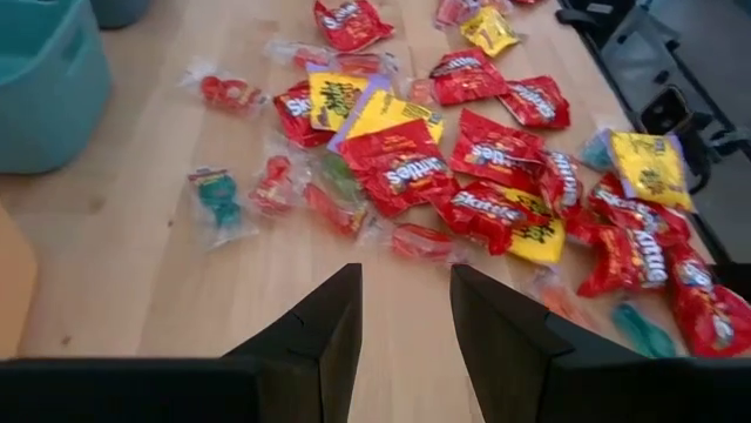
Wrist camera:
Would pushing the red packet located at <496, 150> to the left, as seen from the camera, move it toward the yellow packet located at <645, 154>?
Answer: No.
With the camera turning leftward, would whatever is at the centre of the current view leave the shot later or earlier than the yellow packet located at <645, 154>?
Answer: Later.
